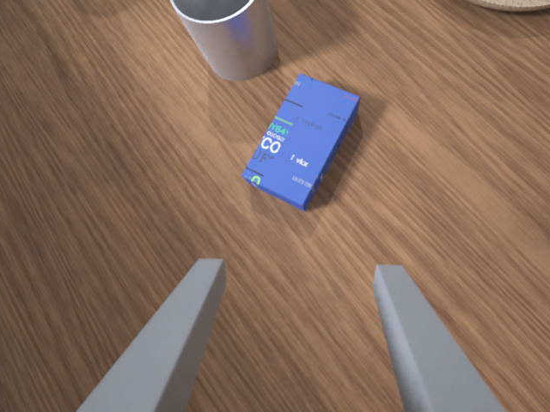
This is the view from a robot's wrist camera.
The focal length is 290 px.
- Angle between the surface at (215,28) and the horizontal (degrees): 90 deg
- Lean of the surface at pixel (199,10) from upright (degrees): 1 deg
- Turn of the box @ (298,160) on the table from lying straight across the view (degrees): 61 deg
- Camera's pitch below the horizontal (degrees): 74 deg
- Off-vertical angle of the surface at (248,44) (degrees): 1 deg
